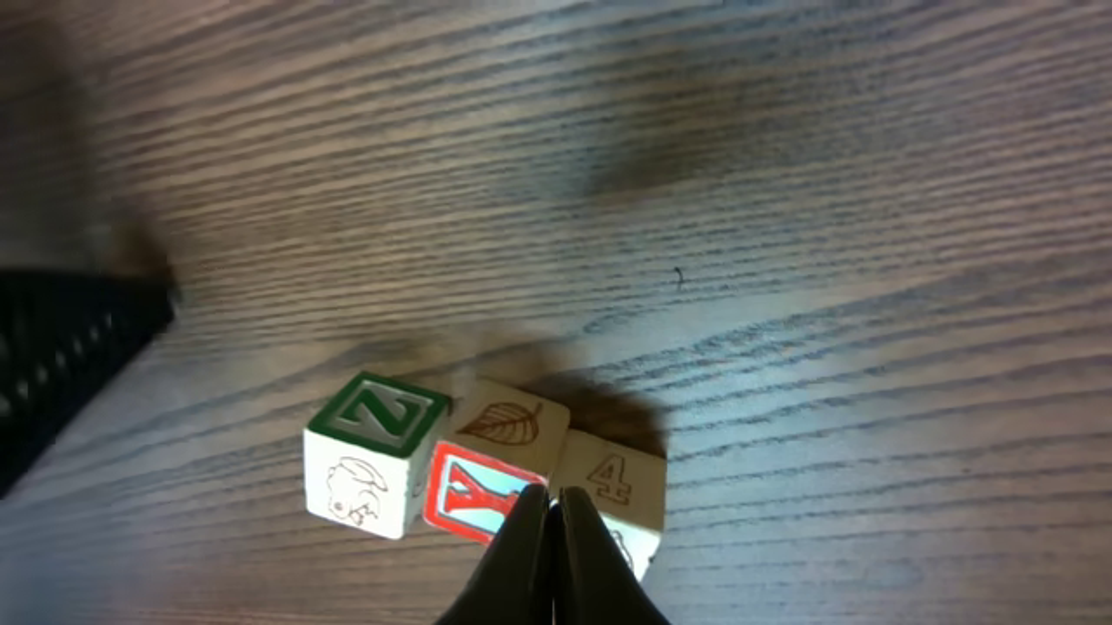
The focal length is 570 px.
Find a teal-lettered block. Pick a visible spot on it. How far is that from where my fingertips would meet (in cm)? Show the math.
Where the fingertips would meet: at (549, 517), depth ≈ 9.5 cm
Teal-lettered block: at (372, 431), depth ≈ 15.0 cm
Forward = object depth − fingertip depth = 15.0 − 9.5 = 5.5 cm
Right of the fingertips ≈ -4.7 cm
Down from the fingertips ≈ -0.2 cm
Distance = √(forward² + right² + down²) = √(5.5² + (-4.7)² + (-0.2)²) = 7.2 cm
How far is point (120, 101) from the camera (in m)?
0.153
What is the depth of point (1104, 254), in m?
0.118
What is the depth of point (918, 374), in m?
0.137
